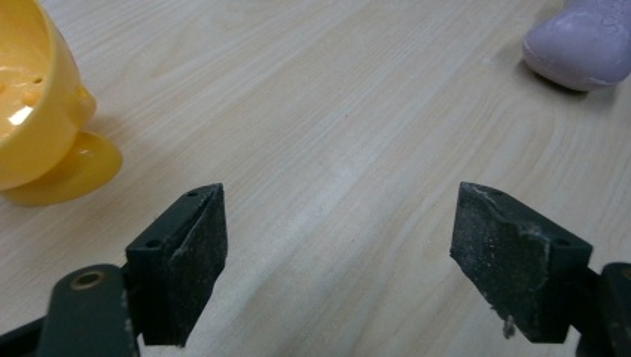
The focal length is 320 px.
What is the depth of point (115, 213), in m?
0.142
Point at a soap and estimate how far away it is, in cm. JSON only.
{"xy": [576, 45], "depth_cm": 16.6}
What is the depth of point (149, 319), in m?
0.064
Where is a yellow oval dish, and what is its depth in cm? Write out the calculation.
Pixel: (70, 170)
Endpoints: (61, 34), (61, 201)
Size in pixels = 201 - 34 = 167 px
Physical size ~ 7.0 cm
Depth = focal length * physical size / size in pixels = 320 * 7.0 / 167 = 13.4 cm
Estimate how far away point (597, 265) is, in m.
0.126
